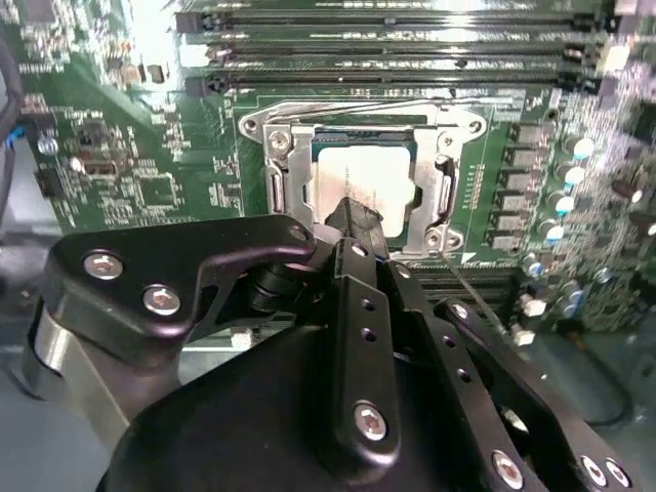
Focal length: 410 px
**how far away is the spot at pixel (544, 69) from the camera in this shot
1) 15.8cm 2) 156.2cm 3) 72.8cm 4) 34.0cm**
1) 15.8cm

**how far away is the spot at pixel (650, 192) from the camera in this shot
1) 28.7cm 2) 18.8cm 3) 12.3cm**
2) 18.8cm

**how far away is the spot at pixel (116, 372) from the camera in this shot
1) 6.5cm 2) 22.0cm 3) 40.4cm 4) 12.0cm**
1) 6.5cm

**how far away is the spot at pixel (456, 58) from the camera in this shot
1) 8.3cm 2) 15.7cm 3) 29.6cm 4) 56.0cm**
2) 15.7cm

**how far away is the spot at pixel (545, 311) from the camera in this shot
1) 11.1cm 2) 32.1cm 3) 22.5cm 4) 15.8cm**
3) 22.5cm

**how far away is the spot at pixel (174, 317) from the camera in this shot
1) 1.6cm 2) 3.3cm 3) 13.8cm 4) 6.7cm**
4) 6.7cm

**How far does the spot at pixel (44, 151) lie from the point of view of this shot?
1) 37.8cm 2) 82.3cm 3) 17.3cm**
3) 17.3cm

